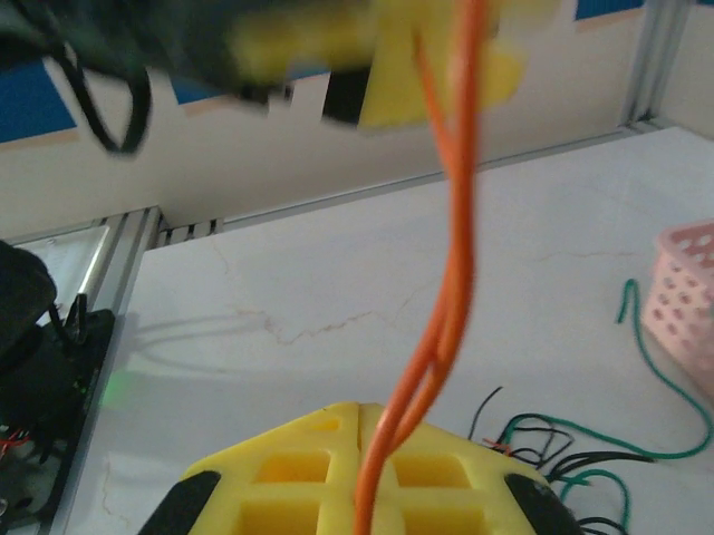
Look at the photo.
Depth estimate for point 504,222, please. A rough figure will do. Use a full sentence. In camera coordinates, point 504,222 has a depth of 46 centimeters.
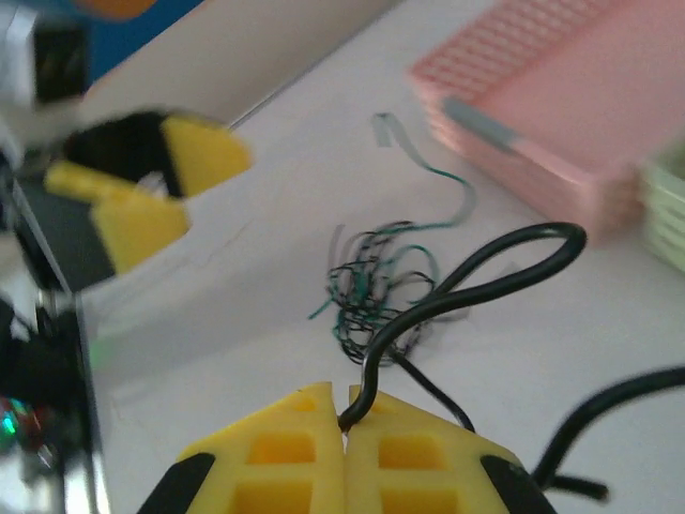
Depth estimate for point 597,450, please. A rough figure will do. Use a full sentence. In camera coordinates, point 597,450 has a depth of 23 centimeters.
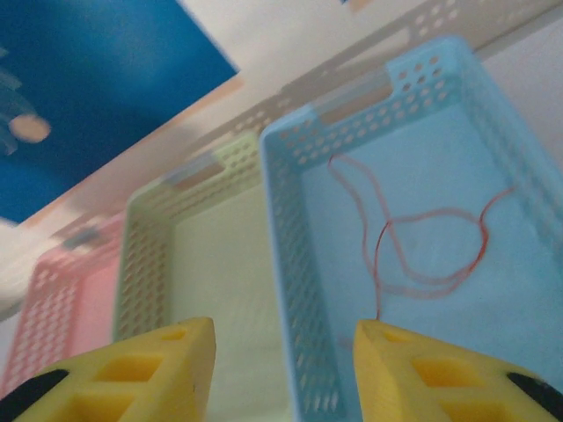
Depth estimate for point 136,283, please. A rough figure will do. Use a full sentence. In camera coordinates, point 136,283 has a depth of 41 centimeters.
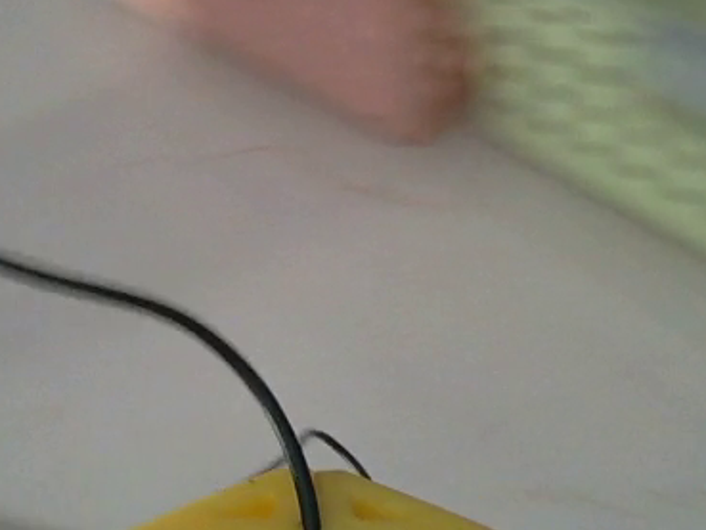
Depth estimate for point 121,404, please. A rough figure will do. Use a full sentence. In camera coordinates, point 121,404 has a depth of 24 centimeters.
